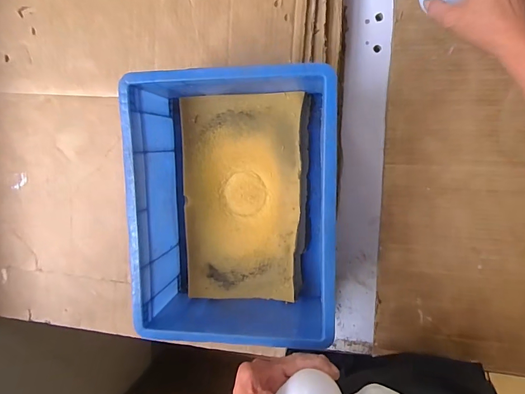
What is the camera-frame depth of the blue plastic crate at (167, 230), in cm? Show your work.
Opposite edges: (239, 66), (237, 345)
Physical span across the line of sight ≈ 38.0 cm
Apparent span = √((239 - 237)² + (345 - 66)²) = 279 px
Focal length ≈ 350 px
Distance from the camera = focal length · physical span / apparent span = 350 · 38.0 / 279 = 47.7 cm
